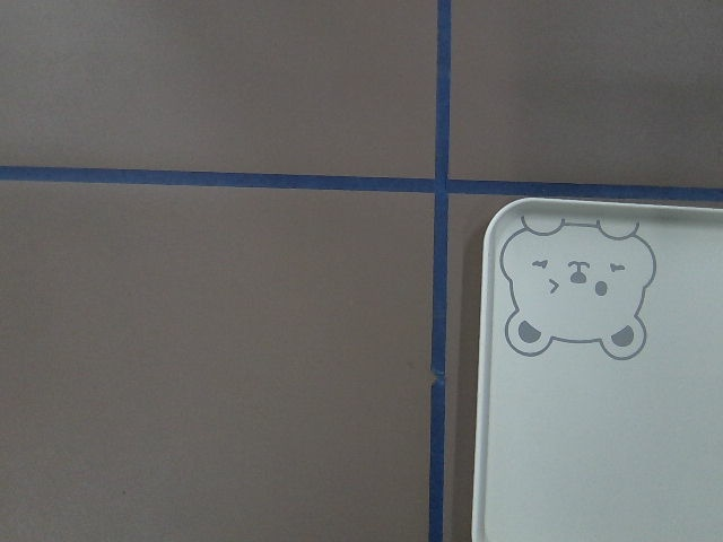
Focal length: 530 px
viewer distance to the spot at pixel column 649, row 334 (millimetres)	373
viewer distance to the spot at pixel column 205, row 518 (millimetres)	361
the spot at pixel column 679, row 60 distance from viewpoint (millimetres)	384
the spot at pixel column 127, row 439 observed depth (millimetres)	361
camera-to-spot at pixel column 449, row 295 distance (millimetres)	372
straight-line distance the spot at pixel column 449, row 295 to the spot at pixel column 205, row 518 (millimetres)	229
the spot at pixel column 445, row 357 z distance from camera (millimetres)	370
